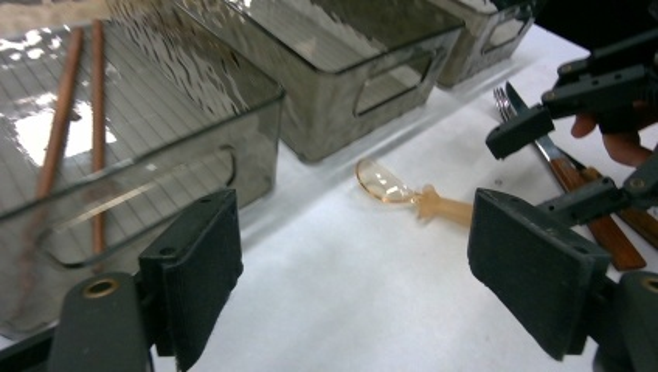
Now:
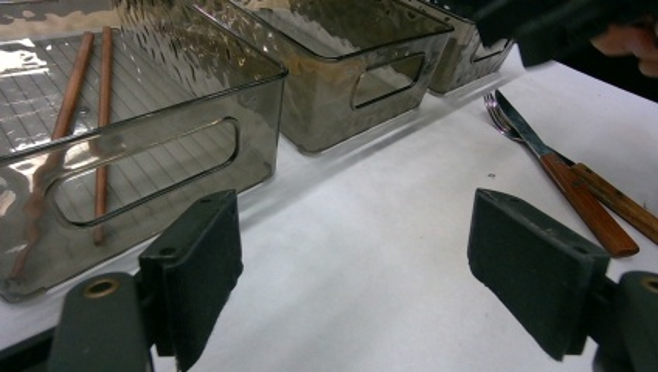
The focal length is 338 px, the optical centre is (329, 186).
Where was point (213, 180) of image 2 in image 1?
hidden
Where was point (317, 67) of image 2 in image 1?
[316, 80]
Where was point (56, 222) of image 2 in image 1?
[51, 268]
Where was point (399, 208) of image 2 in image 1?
[402, 222]
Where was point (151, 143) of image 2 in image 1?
[143, 183]
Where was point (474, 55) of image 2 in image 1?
[486, 44]
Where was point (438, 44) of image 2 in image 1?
[447, 40]
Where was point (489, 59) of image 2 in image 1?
[501, 49]
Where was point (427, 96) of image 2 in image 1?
[435, 91]
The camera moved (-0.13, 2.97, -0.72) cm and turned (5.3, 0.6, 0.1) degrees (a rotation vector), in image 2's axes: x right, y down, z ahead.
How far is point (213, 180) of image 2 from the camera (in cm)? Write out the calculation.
Match in image 1: hidden, so can't triangulate
Estimated depth ~ 18.6 cm
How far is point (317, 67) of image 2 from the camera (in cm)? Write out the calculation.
Match in image 1: (316, 80)
Lens distortion: small
Corrected for the turn = (316, 80) rotated by (-5.3, -0.6, -0.1) degrees = (313, 113)
Shift in y = 113 - 67 = 46 px
Pixels from centre = 113 - 186 = -73 px
Depth = (focal length * move down - pixels from centre * move ahead) / shift = (338 * 2.97 - (-73) * (-0.72)) / 46 = (1003.86 - 52.56) / 46 = 951.3 / 46 = 20.7 cm
